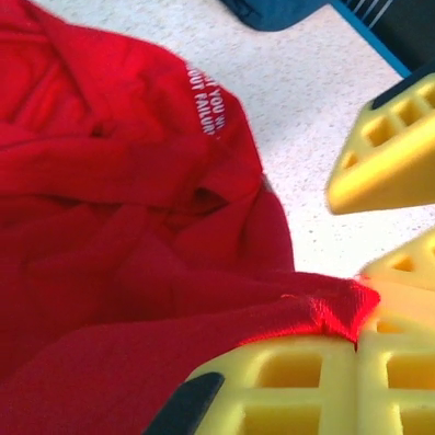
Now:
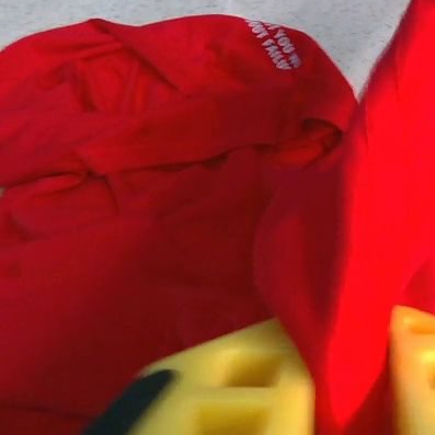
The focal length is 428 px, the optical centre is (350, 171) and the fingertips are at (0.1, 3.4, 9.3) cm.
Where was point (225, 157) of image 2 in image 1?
[117, 206]
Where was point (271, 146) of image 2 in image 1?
[164, 209]
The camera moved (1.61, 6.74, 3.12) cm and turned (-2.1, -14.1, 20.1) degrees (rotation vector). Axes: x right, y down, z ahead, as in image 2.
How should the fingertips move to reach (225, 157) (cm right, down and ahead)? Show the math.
Same point in image 1: (117, 206)
Lens distortion: small
Without the rotation = (117, 206) rotated by (2.1, 14.1, -20.1) degrees = (259, 241)
Shift in y = 241 − 157 = 84 px
Pixels from centre = 241 − 171 = 70 px
Depth = (focal length × move down − pixels from centre × move ahead) ÷ shift = (428 × 6.74 − 70 × 3.12) ÷ 84 = (2884.72 − 218.4) ÷ 84 = 2666.32 ÷ 84 = 31.7 cm
Right of the camera = (x − centre x) × depth ÷ focal length = (225 − 350) × 31.7 ÷ 428 = -9.3 cm
Down from the camera = (y − centre y) × depth ÷ focal length = (157 − 171) × 31.7 ÷ 428 = -1.0 cm
Offset = (right, down, depth) − fingertips = (-9.3, -1.0, 31.7) − (0.1, 3.4, 9.3) = (-9.4, -4.4, 22.4) cm
Between the fingers? no
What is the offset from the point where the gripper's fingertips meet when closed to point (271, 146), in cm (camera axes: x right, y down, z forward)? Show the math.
Same point in image 1: (164, 209)
Lens distortion: small
Without the rotation = (164, 209) rotated by (2.1, 14.1, -20.1) degrees = (297, 231)
Shift in y = 231 − 146 = 85 px
Pixels from centre = 231 − 171 = 60 px
Depth = (focal length × move down − pixels from centre × move ahead) ÷ shift = (428 × 6.74 − 60 × 3.12) ÷ 85 = (2884.72 − 187.2) ÷ 85 = 2697.52 ÷ 85 = 31.7 cm
Right of the camera = (x − centre x) × depth ÷ focal length = (271 − 350) × 31.7 ÷ 428 = -5.9 cm
Down from the camera = (y − centre y) × depth ÷ focal length = (146 − 171) × 31.7 ÷ 428 = -1.9 cm
Offset = (right, down, depth) − fingertips = (-5.9, -1.9, 31.7) − (0.1, 3.4, 9.3) = (-6.0, -5.3, 22.4) cm
Between the fingers? no
